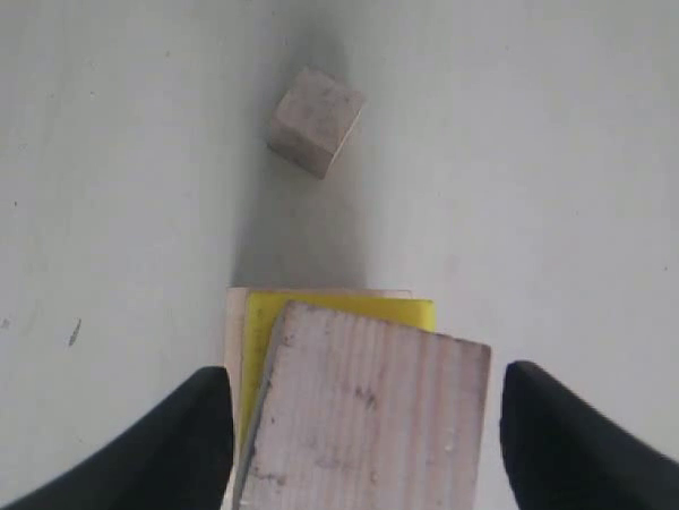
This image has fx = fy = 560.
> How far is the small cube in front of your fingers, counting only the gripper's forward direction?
21.1 centimetres
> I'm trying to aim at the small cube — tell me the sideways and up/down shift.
left 2.2 centimetres; up 3.8 centimetres
